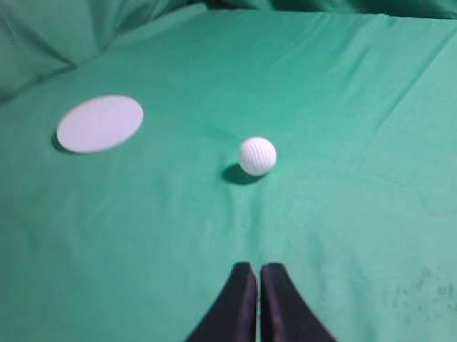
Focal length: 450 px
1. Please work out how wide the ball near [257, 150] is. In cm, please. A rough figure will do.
About 4 cm.
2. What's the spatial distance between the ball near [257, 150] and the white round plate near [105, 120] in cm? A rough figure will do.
Best guess: 29 cm.
